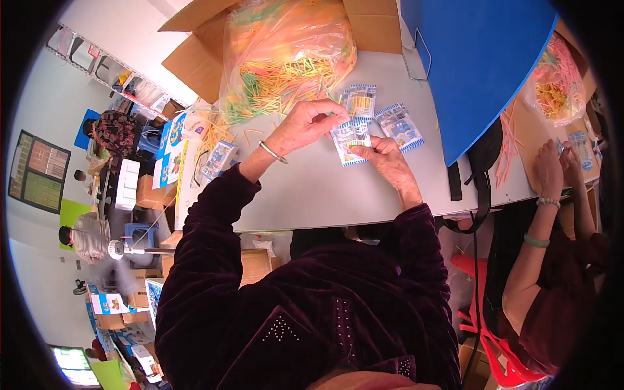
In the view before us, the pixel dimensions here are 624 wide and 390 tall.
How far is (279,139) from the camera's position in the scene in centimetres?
27.5

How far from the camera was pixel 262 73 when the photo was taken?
1.688 feet

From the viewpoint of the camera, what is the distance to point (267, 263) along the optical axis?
640mm

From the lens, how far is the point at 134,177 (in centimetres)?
134.6

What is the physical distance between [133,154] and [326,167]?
2241mm

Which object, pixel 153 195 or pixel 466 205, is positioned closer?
pixel 466 205

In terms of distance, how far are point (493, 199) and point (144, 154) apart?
2892mm

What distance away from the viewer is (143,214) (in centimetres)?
178.0

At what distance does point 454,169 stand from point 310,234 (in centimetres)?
48.1

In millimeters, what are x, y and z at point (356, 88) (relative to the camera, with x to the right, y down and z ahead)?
(108, -253, 422)

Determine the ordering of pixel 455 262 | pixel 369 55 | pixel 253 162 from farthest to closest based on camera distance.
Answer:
1. pixel 455 262
2. pixel 369 55
3. pixel 253 162

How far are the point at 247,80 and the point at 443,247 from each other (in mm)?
1106

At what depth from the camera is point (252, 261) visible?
2.014 ft

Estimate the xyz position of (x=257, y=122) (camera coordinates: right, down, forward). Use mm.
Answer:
(-147, -198, 511)

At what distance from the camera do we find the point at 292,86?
49.2 centimetres

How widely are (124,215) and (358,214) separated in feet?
7.220

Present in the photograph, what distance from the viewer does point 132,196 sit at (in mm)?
1275

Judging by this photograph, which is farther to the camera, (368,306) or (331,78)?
(331,78)

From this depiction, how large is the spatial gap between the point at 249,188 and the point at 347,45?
44.7 cm

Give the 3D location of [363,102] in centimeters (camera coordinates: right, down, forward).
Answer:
(11.9, -20.8, 40.8)

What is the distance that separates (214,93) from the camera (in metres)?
0.533

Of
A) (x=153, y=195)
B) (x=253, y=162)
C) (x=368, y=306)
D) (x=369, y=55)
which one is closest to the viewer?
(x=368, y=306)
